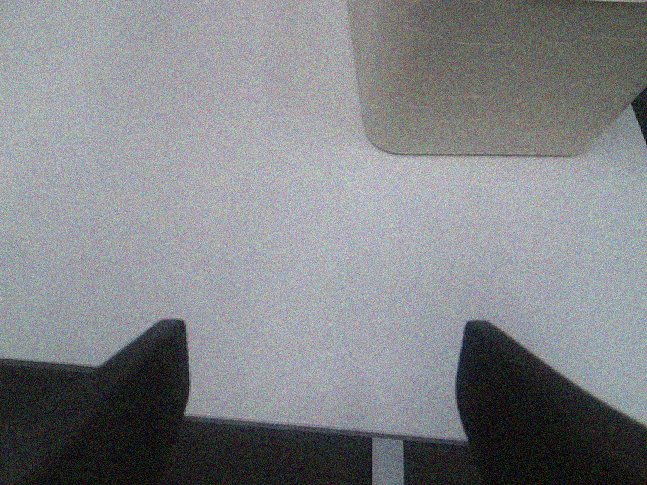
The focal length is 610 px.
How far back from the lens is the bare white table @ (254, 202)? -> From the viewpoint of this photo, the bare white table @ (254, 202) is 42.1 cm away.
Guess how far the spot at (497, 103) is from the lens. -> The distance between the lens and the spot at (497, 103) is 39.7 cm.
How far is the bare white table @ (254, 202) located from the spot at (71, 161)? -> A straight line from the bare white table @ (254, 202) to the spot at (71, 161) would be 13.7 cm long.
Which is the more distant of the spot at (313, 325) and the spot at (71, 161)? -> As for the spot at (313, 325) and the spot at (71, 161), the farther away is the spot at (71, 161).
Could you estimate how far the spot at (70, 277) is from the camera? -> Looking through the camera, the spot at (70, 277) is about 37.9 cm away.
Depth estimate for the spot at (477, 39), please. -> From the viewpoint of this photo, the spot at (477, 39) is 34.2 cm away.
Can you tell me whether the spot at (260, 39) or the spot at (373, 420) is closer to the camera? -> Comparing how far the spot at (260, 39) and the spot at (373, 420) are from the camera, the nearer is the spot at (373, 420).
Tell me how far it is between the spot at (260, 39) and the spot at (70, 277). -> Measured point to point, the spot at (260, 39) and the spot at (70, 277) are 26.8 cm apart.
